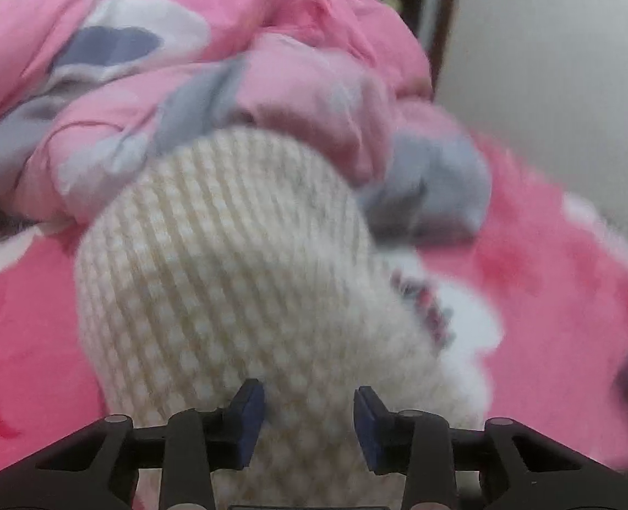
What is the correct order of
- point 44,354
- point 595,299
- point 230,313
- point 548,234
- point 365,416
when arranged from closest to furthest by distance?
point 365,416
point 230,313
point 44,354
point 595,299
point 548,234

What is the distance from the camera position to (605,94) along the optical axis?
1.02 m

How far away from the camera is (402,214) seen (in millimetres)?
409

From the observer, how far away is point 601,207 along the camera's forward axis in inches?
45.69

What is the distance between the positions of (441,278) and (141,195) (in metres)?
0.32

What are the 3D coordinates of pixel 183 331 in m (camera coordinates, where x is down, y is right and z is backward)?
(0.028, -0.049, -0.144)

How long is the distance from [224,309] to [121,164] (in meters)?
0.23

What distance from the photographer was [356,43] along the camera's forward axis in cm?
65.8

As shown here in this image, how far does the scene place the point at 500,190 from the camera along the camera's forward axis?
640mm

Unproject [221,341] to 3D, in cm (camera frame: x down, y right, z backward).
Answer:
(3.1, -3.3, -14.3)

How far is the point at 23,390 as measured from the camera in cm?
25.2

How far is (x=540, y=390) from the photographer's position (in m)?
0.30

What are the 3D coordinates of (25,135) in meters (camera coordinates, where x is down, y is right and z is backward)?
(-0.138, -0.307, -0.348)

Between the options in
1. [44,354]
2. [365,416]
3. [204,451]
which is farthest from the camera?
[44,354]

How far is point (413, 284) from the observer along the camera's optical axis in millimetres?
397

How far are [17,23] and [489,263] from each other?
0.60 metres

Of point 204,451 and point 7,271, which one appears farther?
point 7,271

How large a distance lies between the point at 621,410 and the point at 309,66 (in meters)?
0.42

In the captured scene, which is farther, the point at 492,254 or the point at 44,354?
the point at 492,254

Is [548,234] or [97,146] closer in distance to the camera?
[97,146]

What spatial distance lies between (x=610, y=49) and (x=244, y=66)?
1314mm

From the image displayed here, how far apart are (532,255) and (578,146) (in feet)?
3.31

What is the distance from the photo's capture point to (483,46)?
134.8cm
